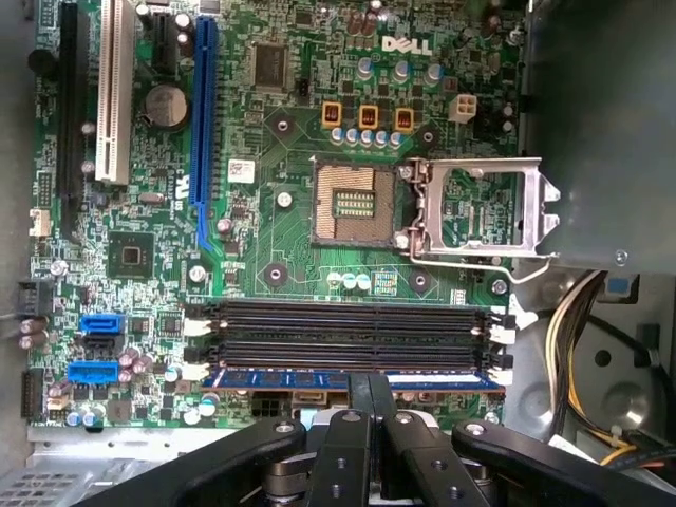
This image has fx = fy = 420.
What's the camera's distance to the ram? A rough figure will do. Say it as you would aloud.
Twenty centimetres
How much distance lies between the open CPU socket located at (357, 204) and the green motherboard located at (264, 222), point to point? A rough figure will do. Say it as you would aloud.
Five centimetres
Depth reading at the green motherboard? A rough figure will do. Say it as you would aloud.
Twenty-one centimetres
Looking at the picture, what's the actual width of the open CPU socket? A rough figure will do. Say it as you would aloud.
Four centimetres
